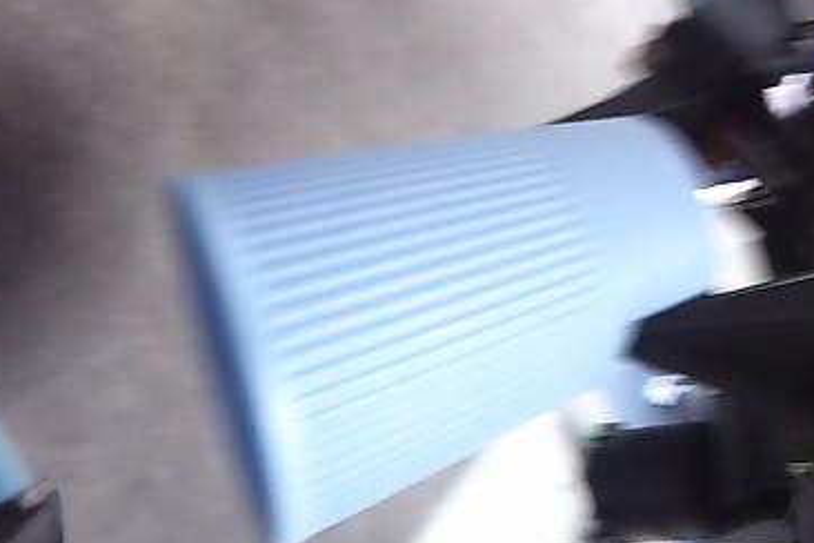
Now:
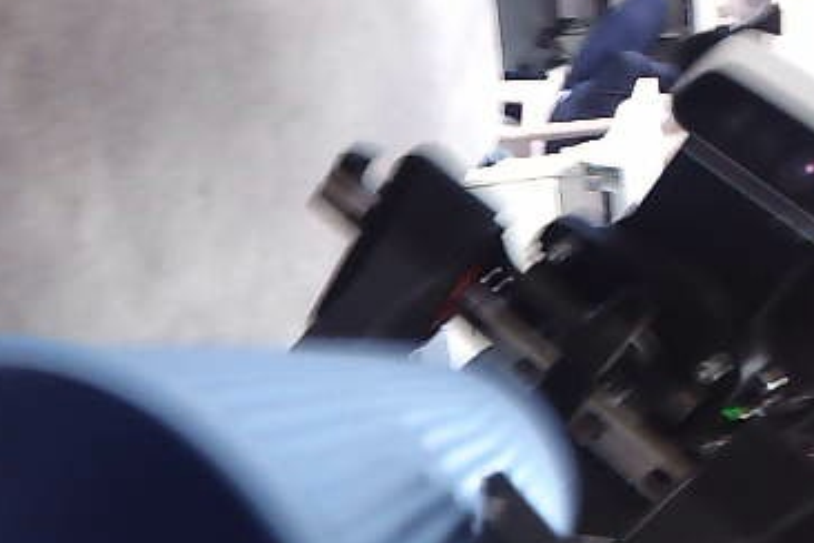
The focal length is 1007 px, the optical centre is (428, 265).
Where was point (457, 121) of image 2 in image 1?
hidden
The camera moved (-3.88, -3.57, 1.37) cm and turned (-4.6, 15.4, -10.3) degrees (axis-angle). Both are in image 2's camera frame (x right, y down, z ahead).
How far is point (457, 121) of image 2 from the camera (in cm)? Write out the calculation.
In image 1: hidden, so can't triangulate
Depth by eye: about 72.7 cm
